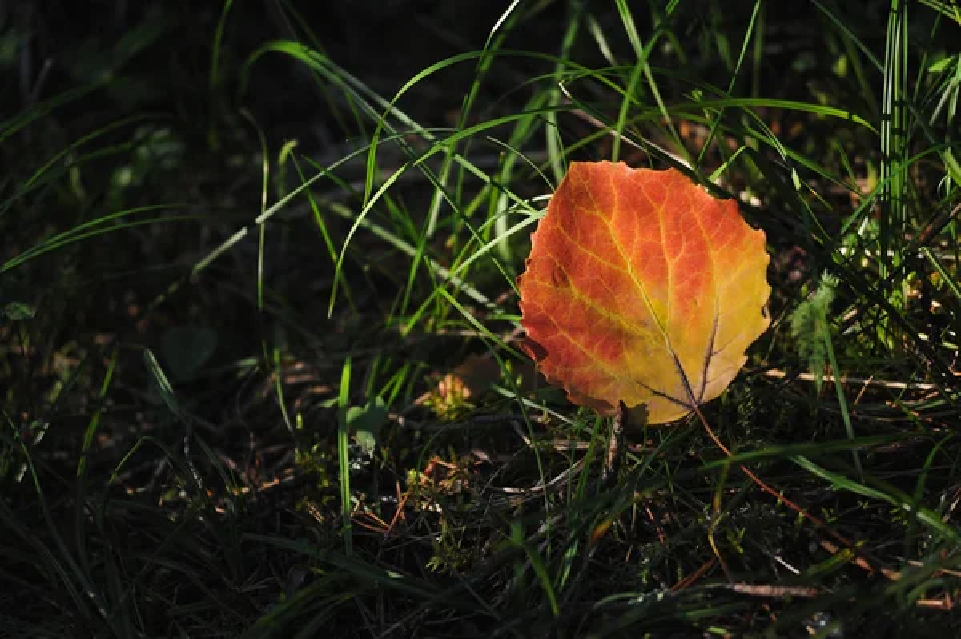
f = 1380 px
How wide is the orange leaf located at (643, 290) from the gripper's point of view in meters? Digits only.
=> 0.051
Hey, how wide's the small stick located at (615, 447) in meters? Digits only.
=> 0.003
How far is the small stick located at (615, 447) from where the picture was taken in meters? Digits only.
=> 0.280
